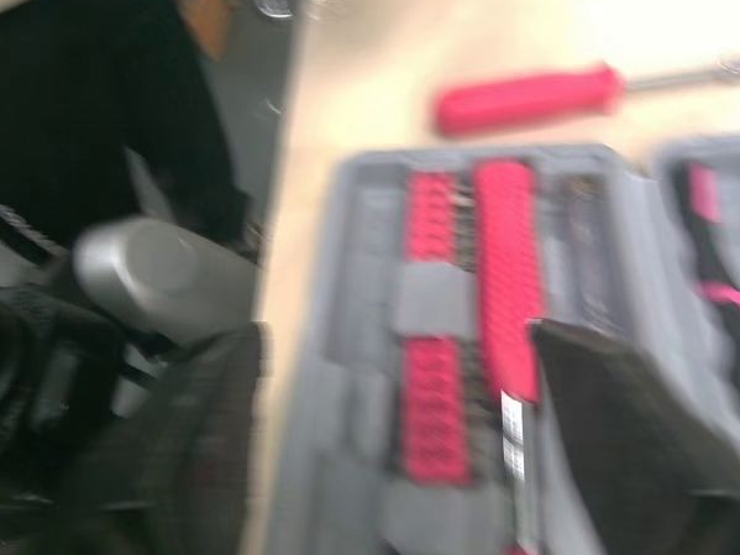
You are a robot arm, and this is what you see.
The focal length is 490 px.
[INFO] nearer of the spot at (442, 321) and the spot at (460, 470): the spot at (460, 470)
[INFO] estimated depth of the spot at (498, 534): 5 inches
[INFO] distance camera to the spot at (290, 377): 7 inches
